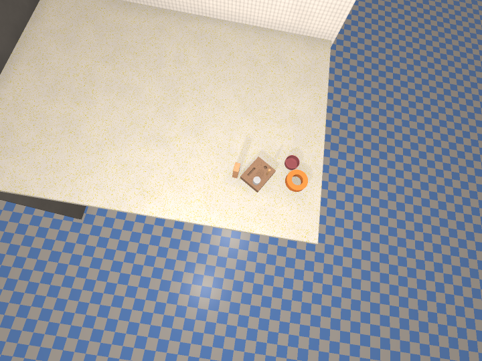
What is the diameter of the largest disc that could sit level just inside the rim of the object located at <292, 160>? 3.9 cm
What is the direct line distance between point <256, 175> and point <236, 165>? 7.2 cm
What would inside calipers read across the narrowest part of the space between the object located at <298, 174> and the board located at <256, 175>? 3.5 cm
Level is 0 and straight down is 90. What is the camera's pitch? 73°
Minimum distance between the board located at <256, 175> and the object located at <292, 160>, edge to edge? 3.6 cm
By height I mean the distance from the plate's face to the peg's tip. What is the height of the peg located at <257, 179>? 1.7 cm
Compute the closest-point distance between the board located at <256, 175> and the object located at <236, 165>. 0.7 cm
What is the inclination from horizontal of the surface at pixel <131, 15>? 0°
